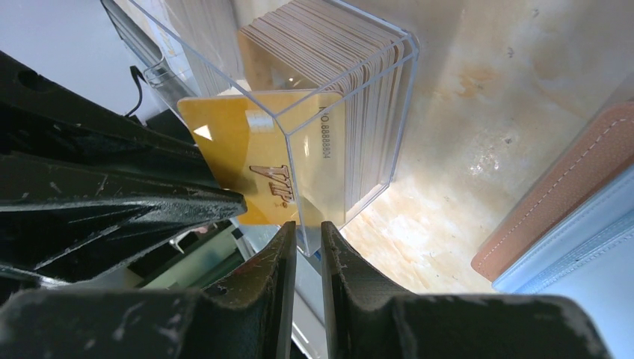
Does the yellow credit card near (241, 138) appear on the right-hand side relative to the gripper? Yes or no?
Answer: no
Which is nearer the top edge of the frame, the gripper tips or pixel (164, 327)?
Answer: the gripper tips
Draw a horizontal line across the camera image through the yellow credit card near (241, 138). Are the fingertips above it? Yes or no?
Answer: no
